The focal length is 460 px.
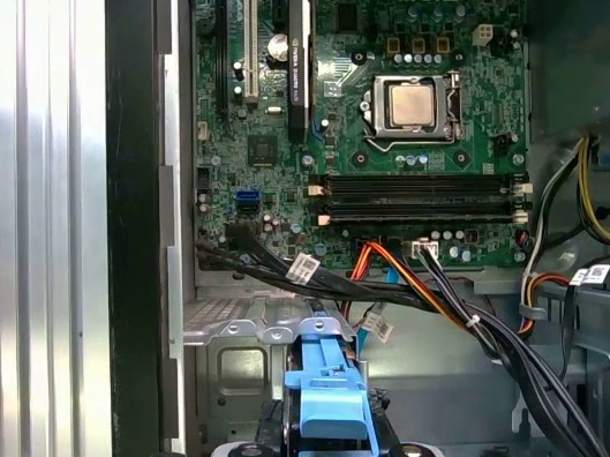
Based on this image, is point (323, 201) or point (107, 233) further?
point (323, 201)

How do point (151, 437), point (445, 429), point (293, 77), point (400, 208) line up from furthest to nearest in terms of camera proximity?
point (445, 429) > point (400, 208) > point (293, 77) > point (151, 437)

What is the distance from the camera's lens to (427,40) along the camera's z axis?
1.122 ft

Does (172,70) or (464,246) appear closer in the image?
(172,70)

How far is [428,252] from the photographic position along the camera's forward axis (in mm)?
309

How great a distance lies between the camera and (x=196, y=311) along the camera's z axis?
10.79 inches

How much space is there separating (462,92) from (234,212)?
191 mm

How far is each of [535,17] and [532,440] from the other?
318 millimetres

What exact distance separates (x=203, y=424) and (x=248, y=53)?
10.79 inches

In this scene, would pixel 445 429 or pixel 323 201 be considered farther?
pixel 445 429

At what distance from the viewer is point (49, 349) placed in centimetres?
34.0

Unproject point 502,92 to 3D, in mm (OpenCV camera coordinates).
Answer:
(148, -101, 344)

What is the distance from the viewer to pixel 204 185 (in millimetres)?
321

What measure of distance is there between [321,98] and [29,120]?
0.728 ft

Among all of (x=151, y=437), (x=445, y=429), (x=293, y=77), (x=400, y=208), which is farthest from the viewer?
(x=445, y=429)

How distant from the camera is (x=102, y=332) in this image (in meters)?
0.342

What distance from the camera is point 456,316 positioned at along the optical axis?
0.283m

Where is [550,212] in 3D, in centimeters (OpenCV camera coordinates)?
(18.9, -1.2, 35.2)

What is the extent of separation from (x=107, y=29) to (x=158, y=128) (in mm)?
42

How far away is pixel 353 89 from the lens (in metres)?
0.339

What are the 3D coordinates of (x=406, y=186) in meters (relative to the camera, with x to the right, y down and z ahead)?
(0.073, -0.030, 0.331)

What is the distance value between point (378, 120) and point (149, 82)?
197 millimetres

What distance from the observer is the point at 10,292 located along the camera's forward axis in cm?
33.8
